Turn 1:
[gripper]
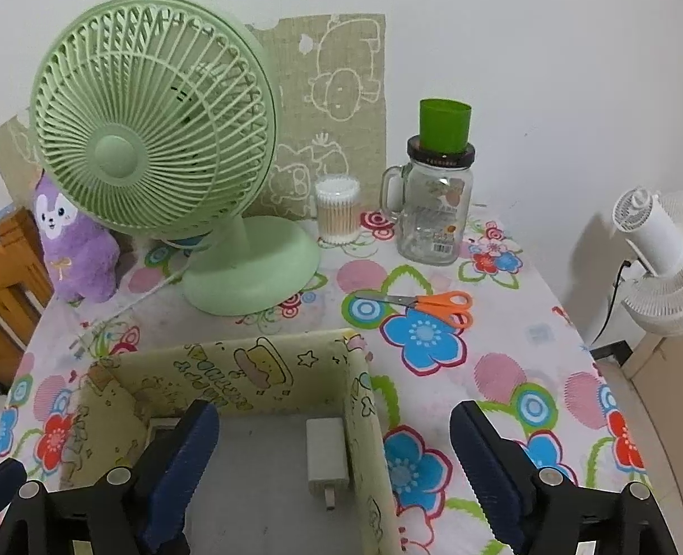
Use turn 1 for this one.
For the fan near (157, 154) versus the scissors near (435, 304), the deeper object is the scissors.
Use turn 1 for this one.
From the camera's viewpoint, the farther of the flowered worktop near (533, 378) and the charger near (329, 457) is the flowered worktop.
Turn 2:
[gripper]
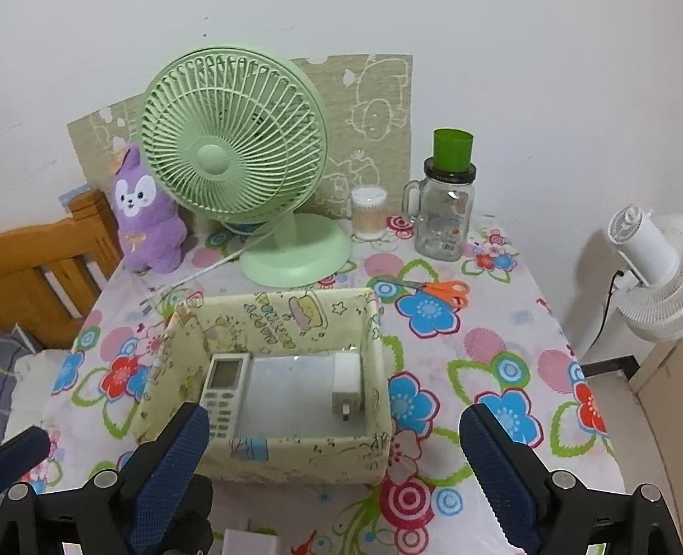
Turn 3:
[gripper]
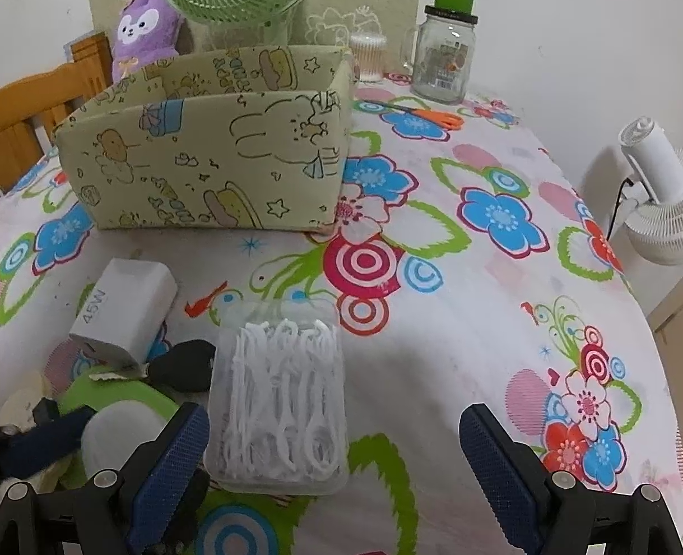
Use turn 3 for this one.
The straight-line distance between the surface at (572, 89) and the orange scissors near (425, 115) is 39.9 cm.
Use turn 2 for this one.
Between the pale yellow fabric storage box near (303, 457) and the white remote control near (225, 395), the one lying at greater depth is the white remote control.
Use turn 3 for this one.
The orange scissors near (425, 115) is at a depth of 38.7 cm.
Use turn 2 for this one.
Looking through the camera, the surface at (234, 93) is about 27.0 cm away.
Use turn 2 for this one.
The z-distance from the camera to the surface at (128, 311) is 46.5 cm.
